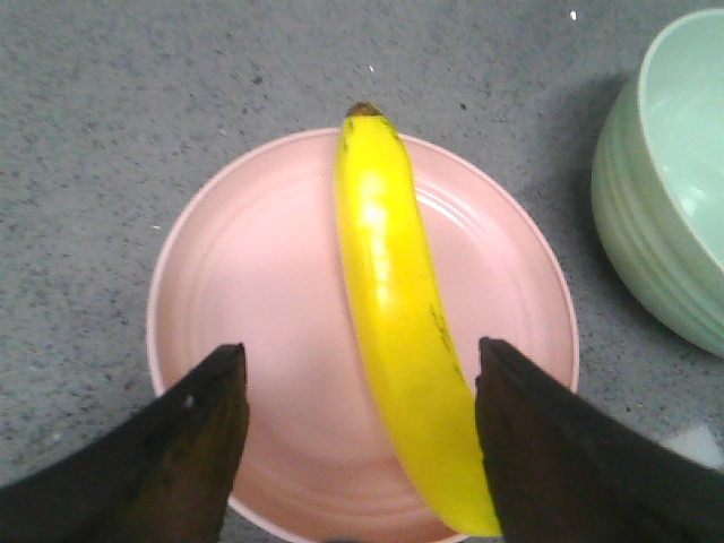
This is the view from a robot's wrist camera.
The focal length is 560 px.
> What distance is the banana near (395,328) from the camera at, in cm? Number only.
21.6
> Give me the depth of the pink plate near (236,306). Report lengths in cm. Number only.
25.4
> Depth order question: does the spot at (348,370) come after the spot at (537,402) going away from the camera?
yes
> How far are the banana near (395,328) and the spot at (348,370) from each other, in cm? Number only.
5.2
